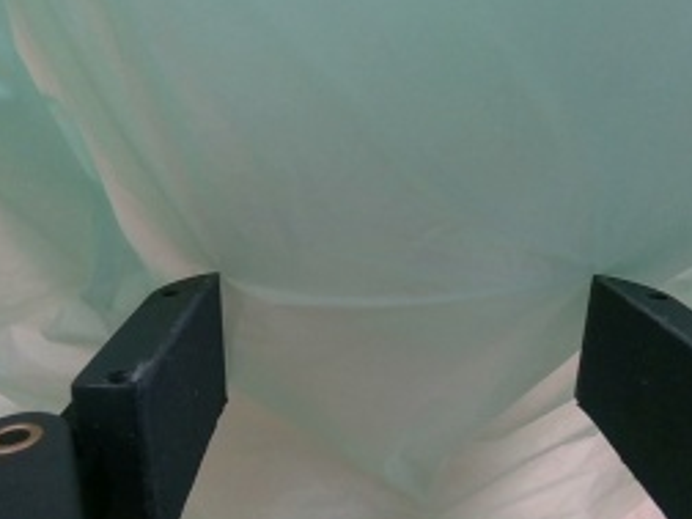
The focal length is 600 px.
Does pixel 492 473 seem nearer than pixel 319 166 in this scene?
No

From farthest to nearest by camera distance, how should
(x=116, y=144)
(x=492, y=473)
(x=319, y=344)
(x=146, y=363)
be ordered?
(x=492, y=473) → (x=319, y=344) → (x=116, y=144) → (x=146, y=363)

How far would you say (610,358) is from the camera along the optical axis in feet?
0.298

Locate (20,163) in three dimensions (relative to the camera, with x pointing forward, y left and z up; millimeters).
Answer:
(100, 55, 16)

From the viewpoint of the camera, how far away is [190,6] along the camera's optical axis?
7.9 centimetres

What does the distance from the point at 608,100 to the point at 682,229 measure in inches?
1.05

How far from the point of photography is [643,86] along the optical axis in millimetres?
82

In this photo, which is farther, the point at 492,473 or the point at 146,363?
the point at 492,473

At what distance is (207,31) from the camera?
0.265ft

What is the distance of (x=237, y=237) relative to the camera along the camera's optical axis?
9.9cm

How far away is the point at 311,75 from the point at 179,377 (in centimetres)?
4.5

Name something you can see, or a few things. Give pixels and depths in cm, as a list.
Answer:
- bag [388,152]: 8.9 cm

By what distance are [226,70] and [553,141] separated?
0.048 m

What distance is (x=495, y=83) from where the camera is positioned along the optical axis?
0.083 m

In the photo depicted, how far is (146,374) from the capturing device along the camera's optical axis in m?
0.069

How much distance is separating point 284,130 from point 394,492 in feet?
0.354

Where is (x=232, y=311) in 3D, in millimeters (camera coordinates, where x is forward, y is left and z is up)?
(113, 22, -10)

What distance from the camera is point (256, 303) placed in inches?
4.29
